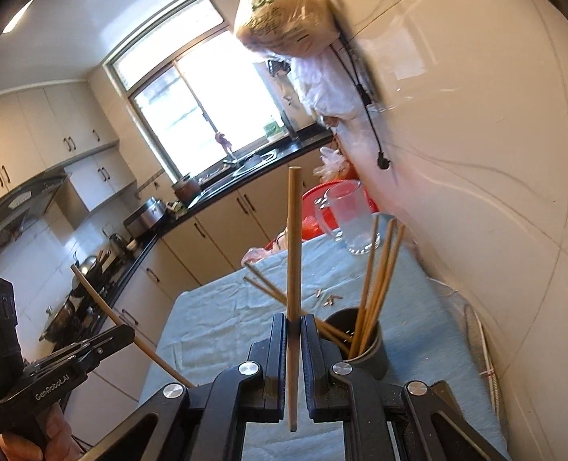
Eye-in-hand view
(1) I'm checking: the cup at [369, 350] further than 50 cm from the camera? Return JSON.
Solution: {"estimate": false}
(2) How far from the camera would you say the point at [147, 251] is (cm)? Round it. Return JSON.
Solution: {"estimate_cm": 150}
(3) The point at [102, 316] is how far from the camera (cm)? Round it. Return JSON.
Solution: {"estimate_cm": 94}
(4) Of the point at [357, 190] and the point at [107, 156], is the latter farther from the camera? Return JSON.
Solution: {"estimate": true}
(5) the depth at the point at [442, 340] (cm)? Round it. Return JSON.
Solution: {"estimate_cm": 28}
